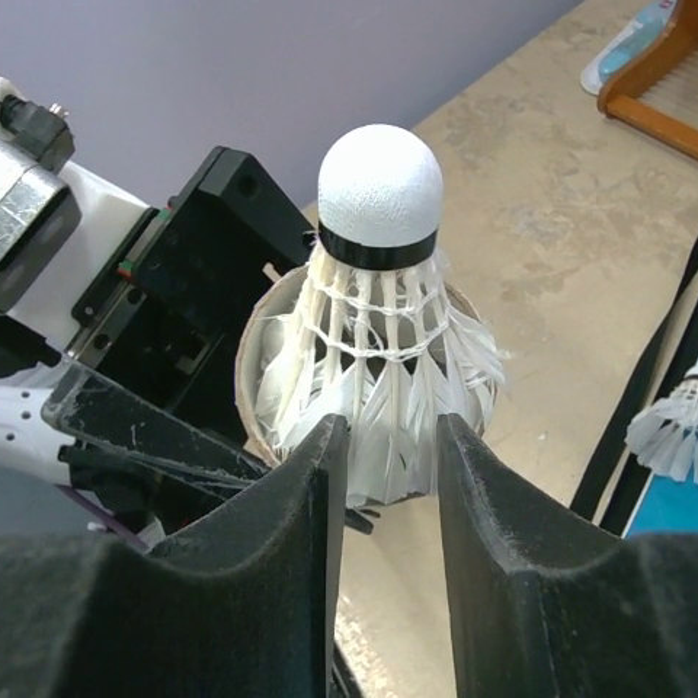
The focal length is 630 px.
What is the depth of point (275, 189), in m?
0.239
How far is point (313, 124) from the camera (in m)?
0.730
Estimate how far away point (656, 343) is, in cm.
50.8
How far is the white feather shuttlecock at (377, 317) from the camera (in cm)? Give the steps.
True span ≈ 5.2 cm
Edge pixels: (299, 290), (501, 360)
Span in pixels = √((501 − 299)² + (360 − 290)²) = 214 px
Distance from the camera = focal length × true span ÷ span in pixels = 630 × 5.2 ÷ 214 = 15.3 cm
